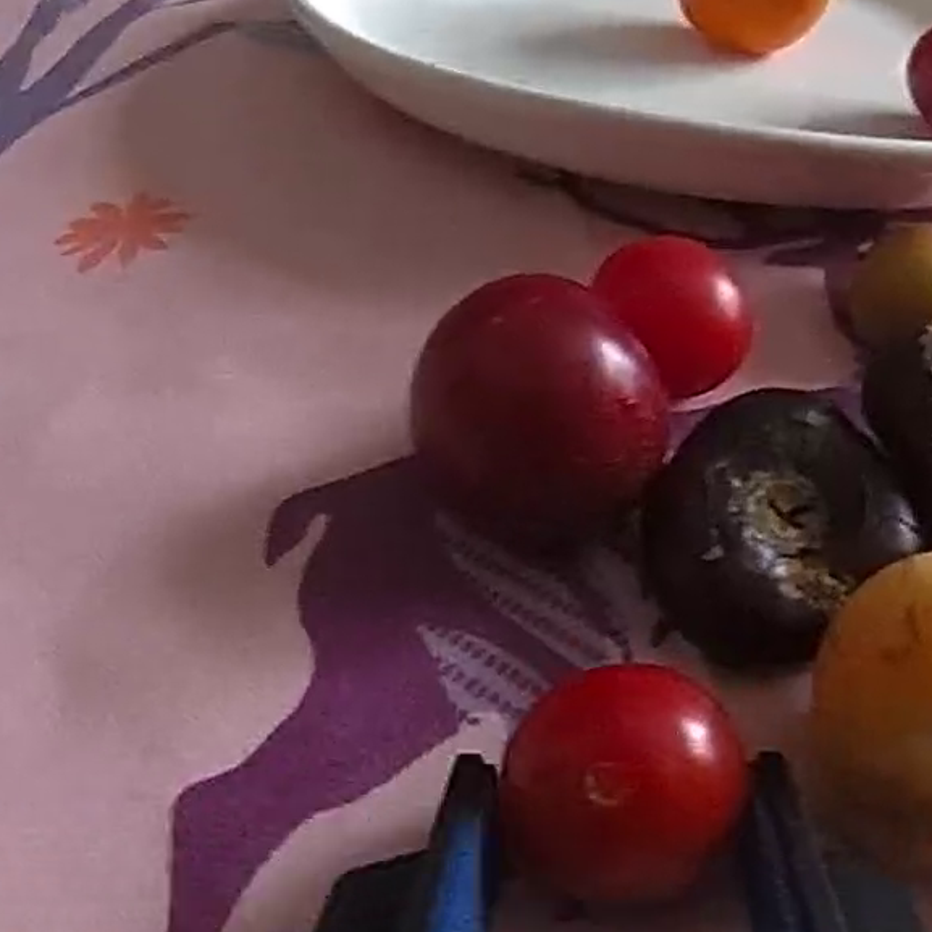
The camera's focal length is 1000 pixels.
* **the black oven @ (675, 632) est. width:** Not visible
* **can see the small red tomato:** True
